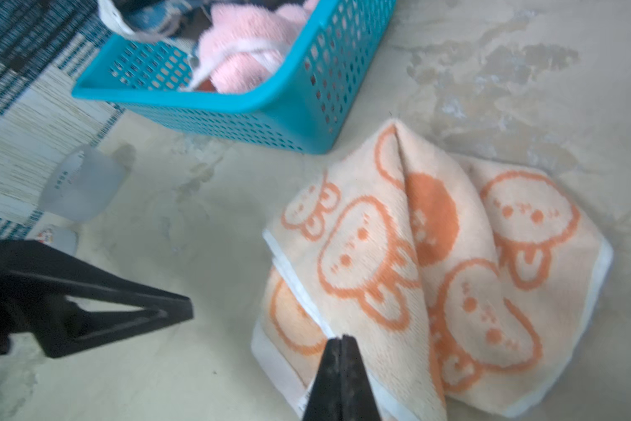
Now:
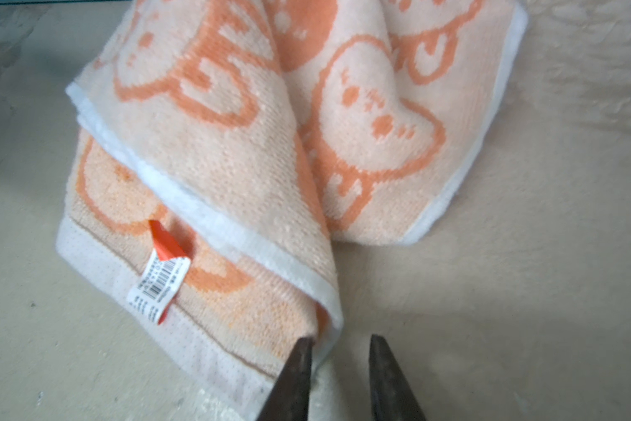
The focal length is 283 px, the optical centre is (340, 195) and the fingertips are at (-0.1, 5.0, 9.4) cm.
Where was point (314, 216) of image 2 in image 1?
[438, 394]
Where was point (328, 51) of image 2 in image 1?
[452, 260]
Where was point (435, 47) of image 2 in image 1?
[532, 258]
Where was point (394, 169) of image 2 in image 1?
[501, 366]
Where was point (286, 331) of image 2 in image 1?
out of view
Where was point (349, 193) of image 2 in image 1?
[463, 371]
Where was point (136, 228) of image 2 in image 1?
[305, 350]
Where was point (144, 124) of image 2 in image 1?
[340, 313]
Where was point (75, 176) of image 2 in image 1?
[268, 303]
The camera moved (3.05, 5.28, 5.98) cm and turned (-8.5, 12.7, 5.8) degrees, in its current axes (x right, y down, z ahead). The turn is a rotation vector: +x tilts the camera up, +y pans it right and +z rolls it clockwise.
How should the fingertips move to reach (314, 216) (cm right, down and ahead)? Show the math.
Same point in image 1: (438, 394)
Lens distortion: small, but non-square pixels can throw off triangulation
Depth by eye ≈ 8.8 cm
Right of the camera = (x - centre x) * depth / focal length = (314 - 340) * 8.8 / 283 = -0.8 cm
Down from the camera = (y - centre y) * depth / focal length = (216 - 195) * 8.8 / 283 = 0.7 cm
Offset = (right, down, depth) - fingertips = (-0.8, 0.7, 8.8) - (-0.1, 5.0, 9.4) = (-0.7, -4.3, -0.6) cm
If I closed now, would that point be between the fingertips? no
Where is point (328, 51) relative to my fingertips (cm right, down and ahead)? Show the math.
Same point in image 1: (452, 260)
Lens distortion: small, but non-square pixels can throw off triangulation
Depth by eye ≈ 10.2 cm
Right of the camera ≈ -0.4 cm
Down from the camera ≈ -4.9 cm
Offset = (right, down, depth) - fingertips = (-0.4, -4.9, 10.2) - (-0.1, 5.0, 9.4) = (-0.3, -9.9, 0.8) cm
If I closed now, would that point be between the fingertips? no
